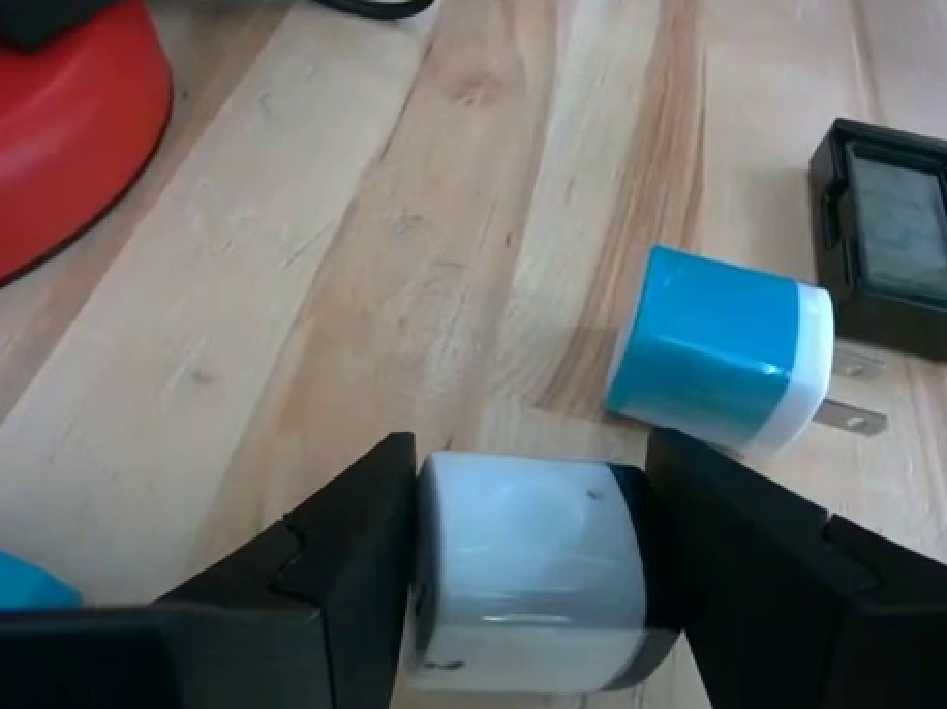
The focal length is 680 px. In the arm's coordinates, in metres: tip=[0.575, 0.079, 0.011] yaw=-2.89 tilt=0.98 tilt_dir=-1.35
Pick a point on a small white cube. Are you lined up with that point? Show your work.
Small white cube: pixel (520, 557)
Going straight down, the gripper lands at: (552, 469)
Error right in the image ≈ -0.007 m
Error up in the image ≈ -0.019 m
Image right, in the arm's axes = (cos(yaw), sin(yaw)) = (cos(-2.89), sin(-2.89)) = (-0.969, -0.249)
Image up, in the arm's axes = (-sin(yaw), cos(yaw)) = (0.249, -0.969)
Move = error right × image right + error up × image up = -0.007 × (-0.969, -0.249) + (-0.019) × (0.249, -0.969) = (0.002, 0.020) m
Goal = tip + move = (0.575, 0.079) + (0.002, 0.020) = (0.577, 0.099) m
Distance to move = √(0.002² + 0.020²) = 0.02010 m
Lined up (within 0.02 m)? 0.02010 ≥ 0.02, so no
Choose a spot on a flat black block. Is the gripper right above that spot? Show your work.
Flat black block: pixel (906, 236)
Going straight down, the gripper lands at: (552, 469)
Error right in the image ≈ 0.088 m
Error up in the image ≈ 0.066 m
Image right, in the arm's axes = (cos(yaw), sin(yaw)) = (cos(-2.89), sin(-2.89)) = (-0.969, -0.249)
Image up, in the arm's axes = (-sin(yaw), cos(yaw)) = (0.249, -0.969)
Move = error right × image right + error up × image up = 0.088 × (-0.969, -0.249) + 0.066 × (0.249, -0.969) = (-0.069, -0.086) m
Goal = tip + move = (0.575, 0.079) + (-0.069, -0.086) = (0.506, -0.007) m
Distance to move = √((-0.069)² + (-0.086)²) = 0.110 m
Lined up (within 0.02 m)? 0.110 ≥ 0.02, so no
